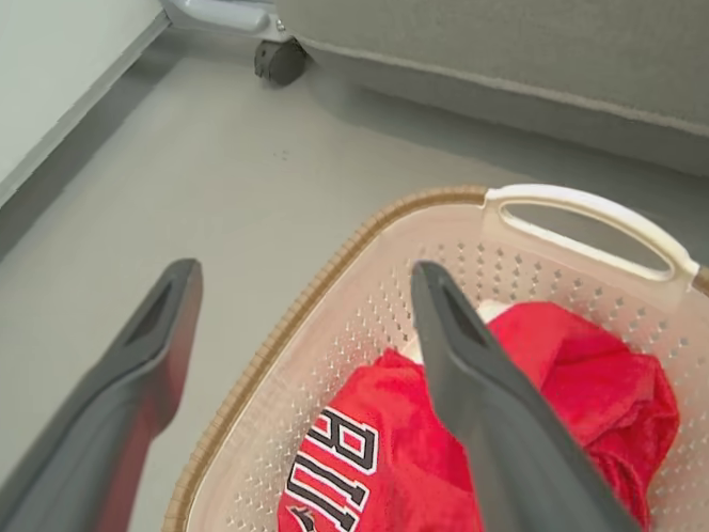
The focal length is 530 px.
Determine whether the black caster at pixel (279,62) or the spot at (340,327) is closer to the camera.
The nearer one is the spot at (340,327).
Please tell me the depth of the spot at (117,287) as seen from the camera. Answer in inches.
Maybe 21 inches.
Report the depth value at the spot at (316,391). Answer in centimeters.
Close to 34 centimeters.
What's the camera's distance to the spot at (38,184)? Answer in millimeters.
It's 644 millimeters away.
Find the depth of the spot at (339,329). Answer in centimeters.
It's roughly 33 centimeters from the lens.
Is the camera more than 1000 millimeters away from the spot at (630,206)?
no
